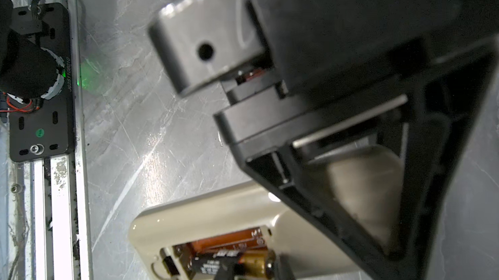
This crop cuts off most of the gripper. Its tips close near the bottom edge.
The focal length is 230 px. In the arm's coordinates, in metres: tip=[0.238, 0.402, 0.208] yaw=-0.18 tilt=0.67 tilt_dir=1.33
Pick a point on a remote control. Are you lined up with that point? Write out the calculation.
Remote control: pixel (216, 213)
Where the gripper would land, going straight down: (250, 266)
Error right in the picture ≈ -0.015 m
Error up in the picture ≈ 0.021 m
Picture right, in the arm's axes = (cos(yaw), sin(yaw)) = (cos(-0.18), sin(-0.18)) = (0.984, -0.179)
Picture up, in the arm's axes = (-sin(yaw), cos(yaw)) = (0.179, 0.984)
Move = error right × picture right + error up × picture up = -0.015 × (0.984, -0.179) + 0.021 × (0.179, 0.984) = (-0.011, 0.023) m
Target = tip + move = (0.238, 0.402) + (-0.011, 0.023) = (0.227, 0.425) m
Length of the move = √((-0.011)² + 0.023²) = 0.025 m
Lined up (within 0.02 m)? 0.025 ≥ 0.02, so no
